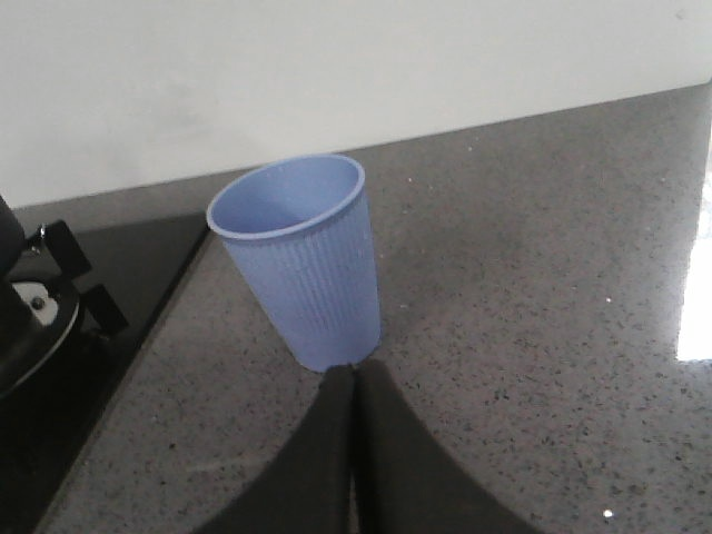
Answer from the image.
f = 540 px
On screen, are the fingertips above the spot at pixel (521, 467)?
Yes.
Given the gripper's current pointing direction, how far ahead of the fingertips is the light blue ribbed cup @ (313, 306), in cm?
I'd say 15cm.
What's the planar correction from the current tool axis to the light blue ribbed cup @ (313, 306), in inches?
In the gripper frame, pointing the fingers straight at the light blue ribbed cup @ (313, 306) calls for a shift of 1in left and 2in down.
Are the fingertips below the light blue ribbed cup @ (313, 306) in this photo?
Yes.
